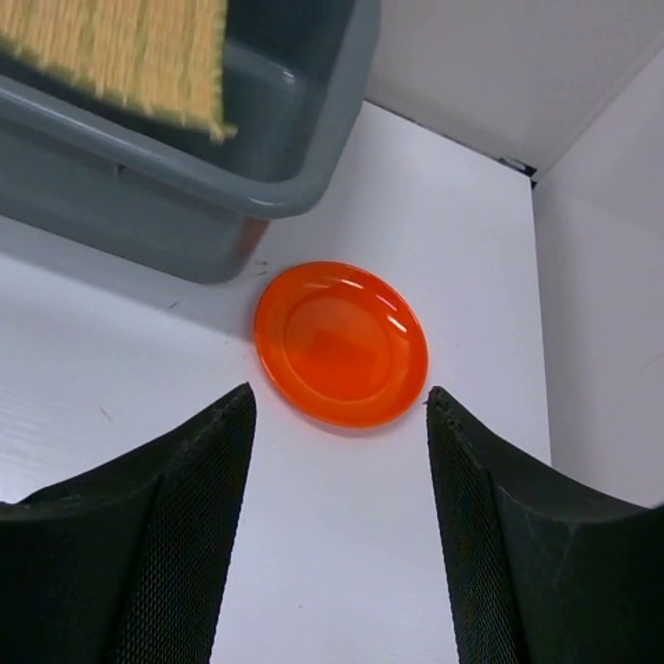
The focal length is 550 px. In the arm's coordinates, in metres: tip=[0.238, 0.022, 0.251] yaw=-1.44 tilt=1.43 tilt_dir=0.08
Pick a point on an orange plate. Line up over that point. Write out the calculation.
Orange plate: at (340, 339)
Where the gripper would land: (213, 545)
Gap right in the picture ~ 0.081 m
Gap up in the picture ~ 0.169 m
Picture right, in the arm's axes = (cos(yaw), sin(yaw)) = (cos(-1.44), sin(-1.44)) = (0.130, -0.991)
Picture up, in the arm's axes = (-sin(yaw), cos(yaw)) = (0.991, 0.130)
Move = gap right * picture right + gap up * picture up = 0.081 * (0.130, -0.991) + 0.169 * (0.991, 0.130) = (0.178, -0.058) m
New position = tip + move = (0.238, 0.022) + (0.178, -0.058) = (0.416, -0.036) m
Distance to move = sqrt(0.178**2 + (-0.058)**2) = 0.187 m
Lined up already (within 0.02 m)? 0.187 >= 0.02, so no
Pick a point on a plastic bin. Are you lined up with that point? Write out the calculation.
Plastic bin: at (3, 139)
Where the gripper would land: (213, 545)
Gap right in the picture ~ -0.166 m
Gap up in the picture ~ 0.196 m
Picture right, in the arm's axes = (cos(yaw), sin(yaw)) = (cos(-1.44), sin(-1.44)) = (0.130, -0.991)
Picture up, in the arm's axes = (-sin(yaw), cos(yaw)) = (0.991, 0.130)
Move = gap right * picture right + gap up * picture up = -0.166 * (0.130, -0.991) + 0.196 * (0.991, 0.130) = (0.173, 0.190) m
New position = tip + move = (0.238, 0.022) + (0.173, 0.190) = (0.411, 0.212) m
Distance to move = sqrt(0.173**2 + 0.190**2) = 0.257 m
Lined up (within 0.02 m)? 0.257 >= 0.02, so no
